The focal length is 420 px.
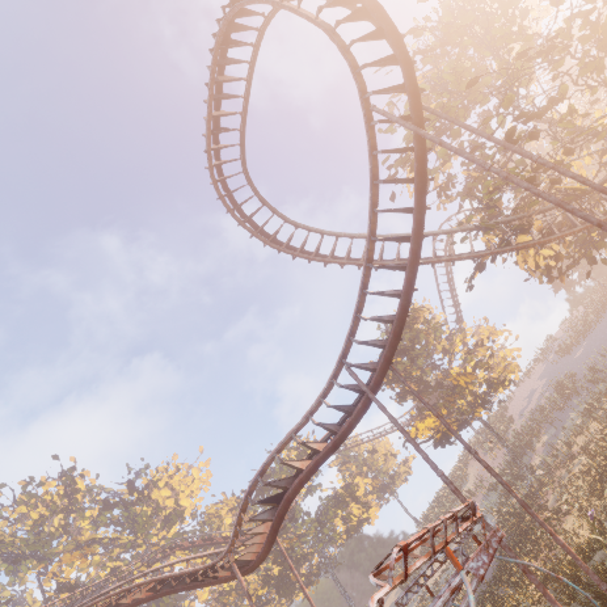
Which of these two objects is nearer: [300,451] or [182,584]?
[182,584]

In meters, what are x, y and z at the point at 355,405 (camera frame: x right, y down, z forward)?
(1.88, 3.47, 15.03)

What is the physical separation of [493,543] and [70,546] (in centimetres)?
5881

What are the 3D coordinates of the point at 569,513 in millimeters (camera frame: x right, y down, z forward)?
(14244, 10997, 23088)

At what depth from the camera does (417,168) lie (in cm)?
1165

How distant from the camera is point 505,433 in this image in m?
52.3

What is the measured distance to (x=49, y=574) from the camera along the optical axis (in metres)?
51.4

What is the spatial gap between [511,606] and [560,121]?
69.9ft

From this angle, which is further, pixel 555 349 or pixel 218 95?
pixel 555 349

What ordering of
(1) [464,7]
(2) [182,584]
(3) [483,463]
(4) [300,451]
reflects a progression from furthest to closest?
(4) [300,451]
(2) [182,584]
(1) [464,7]
(3) [483,463]

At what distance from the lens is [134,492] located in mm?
54549

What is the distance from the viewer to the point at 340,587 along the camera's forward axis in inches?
1827

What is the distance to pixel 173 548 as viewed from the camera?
49.2m

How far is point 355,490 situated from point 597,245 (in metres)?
38.2

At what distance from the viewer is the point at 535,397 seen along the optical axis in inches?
2033

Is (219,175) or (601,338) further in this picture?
(601,338)

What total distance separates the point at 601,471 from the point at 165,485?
52.1m

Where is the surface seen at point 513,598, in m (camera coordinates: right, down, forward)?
(9.89, 13.63, 20.77)

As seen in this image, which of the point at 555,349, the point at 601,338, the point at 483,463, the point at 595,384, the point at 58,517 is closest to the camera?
the point at 483,463

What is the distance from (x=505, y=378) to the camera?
31709 millimetres

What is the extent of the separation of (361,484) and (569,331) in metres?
37.4

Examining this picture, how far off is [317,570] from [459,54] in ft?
175

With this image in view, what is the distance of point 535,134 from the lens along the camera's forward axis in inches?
550
